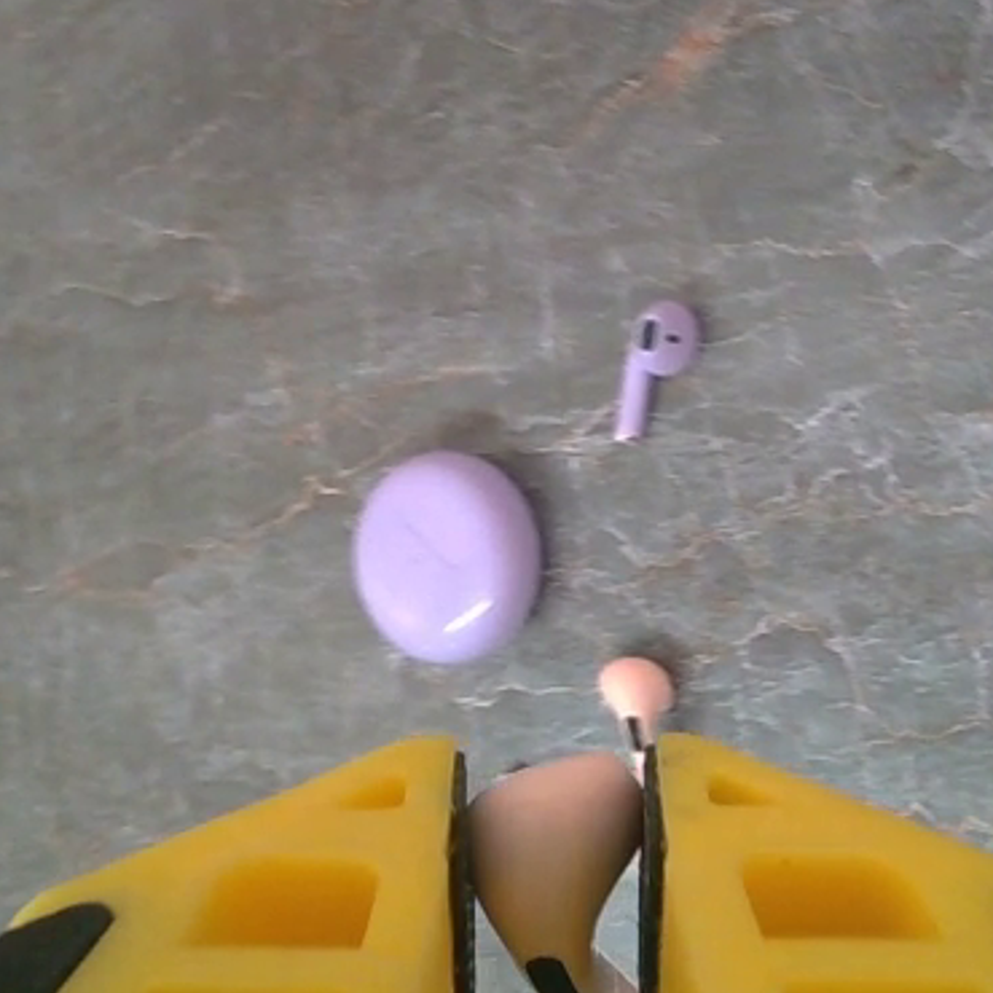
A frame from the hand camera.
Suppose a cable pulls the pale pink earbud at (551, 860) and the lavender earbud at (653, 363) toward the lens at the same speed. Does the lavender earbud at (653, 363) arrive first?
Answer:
no
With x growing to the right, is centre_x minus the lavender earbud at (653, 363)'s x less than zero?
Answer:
yes
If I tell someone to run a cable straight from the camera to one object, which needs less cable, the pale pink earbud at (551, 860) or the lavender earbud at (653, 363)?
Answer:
the pale pink earbud
